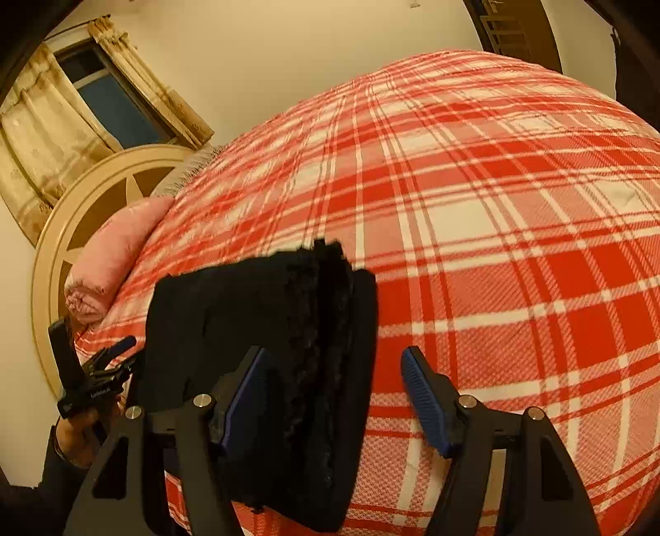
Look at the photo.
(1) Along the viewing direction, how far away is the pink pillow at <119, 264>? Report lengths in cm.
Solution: 63.2 cm.
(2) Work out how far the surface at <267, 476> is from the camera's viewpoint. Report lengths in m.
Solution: 0.108 m.
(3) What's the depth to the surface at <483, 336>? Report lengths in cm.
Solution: 11.7 cm.
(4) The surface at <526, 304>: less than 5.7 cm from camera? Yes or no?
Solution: No.
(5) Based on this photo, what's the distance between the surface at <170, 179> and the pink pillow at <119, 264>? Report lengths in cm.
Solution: 65.2 cm.
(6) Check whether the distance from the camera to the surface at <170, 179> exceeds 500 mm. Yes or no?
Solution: Yes.
